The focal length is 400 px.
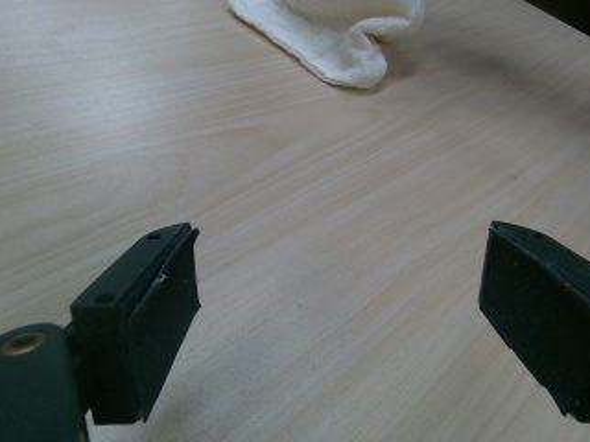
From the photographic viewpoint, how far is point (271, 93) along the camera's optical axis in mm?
249

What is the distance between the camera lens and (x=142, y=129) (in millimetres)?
202

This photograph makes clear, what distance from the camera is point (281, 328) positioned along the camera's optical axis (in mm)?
153

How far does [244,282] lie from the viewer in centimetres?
16.1

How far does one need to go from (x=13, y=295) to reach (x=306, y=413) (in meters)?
0.108

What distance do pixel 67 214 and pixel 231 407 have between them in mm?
100

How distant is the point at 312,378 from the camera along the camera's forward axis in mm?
143

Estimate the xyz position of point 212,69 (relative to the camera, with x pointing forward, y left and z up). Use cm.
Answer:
(25.2, 5.2, 9.6)

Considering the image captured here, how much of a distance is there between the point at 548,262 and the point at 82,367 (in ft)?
0.283

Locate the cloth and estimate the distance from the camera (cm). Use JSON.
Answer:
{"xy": [338, 37], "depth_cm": 31.6}

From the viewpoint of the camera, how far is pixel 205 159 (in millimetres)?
199

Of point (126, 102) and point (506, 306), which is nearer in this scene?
point (506, 306)

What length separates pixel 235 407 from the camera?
132 mm

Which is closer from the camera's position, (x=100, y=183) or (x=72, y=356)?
(x=72, y=356)

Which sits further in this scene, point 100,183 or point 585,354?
point 100,183

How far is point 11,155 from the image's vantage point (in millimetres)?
173

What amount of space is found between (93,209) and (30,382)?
123mm

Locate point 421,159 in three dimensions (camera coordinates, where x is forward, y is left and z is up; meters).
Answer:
(0.242, -0.077, 0.037)
